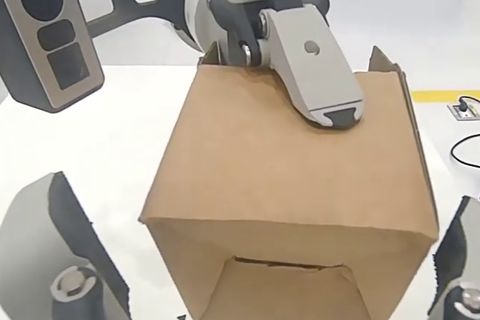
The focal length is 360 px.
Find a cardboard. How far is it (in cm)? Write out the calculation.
Pixel: (277, 221)
Edges: (147, 197), (431, 189)
Apparent size = sqrt((431 - 147)^2 + (197 - 189)^2) = 284 px
True size: about 7.9 cm
Depth = focal length * true size / apparent size = 360 * 7.9 / 284 = 10.0 cm
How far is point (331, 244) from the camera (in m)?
0.102
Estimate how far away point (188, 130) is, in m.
0.116
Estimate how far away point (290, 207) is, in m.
0.096
